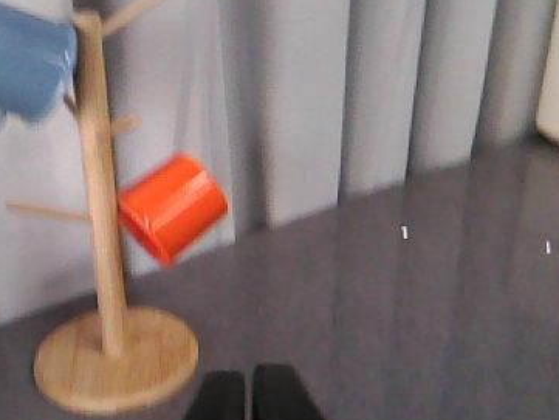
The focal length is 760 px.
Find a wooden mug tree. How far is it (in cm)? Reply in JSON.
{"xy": [116, 358], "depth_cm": 59.8}
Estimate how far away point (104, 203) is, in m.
0.53
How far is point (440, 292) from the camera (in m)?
0.68
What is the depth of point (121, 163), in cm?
67.7
